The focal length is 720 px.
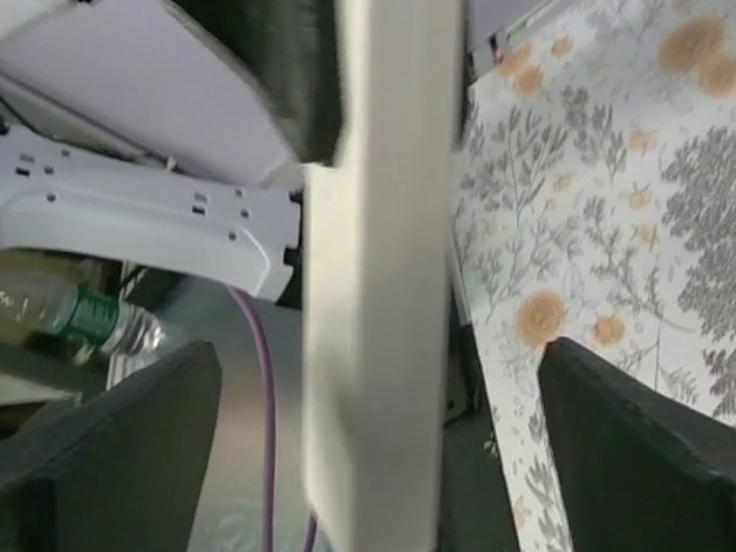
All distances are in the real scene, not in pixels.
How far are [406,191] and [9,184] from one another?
0.357 meters

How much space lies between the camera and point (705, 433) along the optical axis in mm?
89

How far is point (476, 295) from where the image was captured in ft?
1.813

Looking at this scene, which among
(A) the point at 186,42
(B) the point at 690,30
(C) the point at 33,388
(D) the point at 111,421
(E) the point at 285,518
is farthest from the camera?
(C) the point at 33,388

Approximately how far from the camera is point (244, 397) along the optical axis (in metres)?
0.725

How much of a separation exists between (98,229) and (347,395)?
0.341 meters

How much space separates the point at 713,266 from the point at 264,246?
27.6 centimetres

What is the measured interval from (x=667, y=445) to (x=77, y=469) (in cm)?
6.9

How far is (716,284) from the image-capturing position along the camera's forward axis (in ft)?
1.370

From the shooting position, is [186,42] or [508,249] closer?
[508,249]

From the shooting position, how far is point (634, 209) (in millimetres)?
477

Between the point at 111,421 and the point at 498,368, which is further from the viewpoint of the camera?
the point at 498,368

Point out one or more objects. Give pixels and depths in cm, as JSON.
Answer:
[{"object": "remote control", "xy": [387, 269], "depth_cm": 13.1}]

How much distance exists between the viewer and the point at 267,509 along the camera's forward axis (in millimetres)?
609

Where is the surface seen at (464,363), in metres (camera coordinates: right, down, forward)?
(0.072, 0.065, 0.536)

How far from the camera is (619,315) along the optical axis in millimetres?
456

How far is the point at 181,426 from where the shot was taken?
119 mm

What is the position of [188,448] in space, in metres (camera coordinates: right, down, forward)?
(-0.030, 0.029, 0.122)
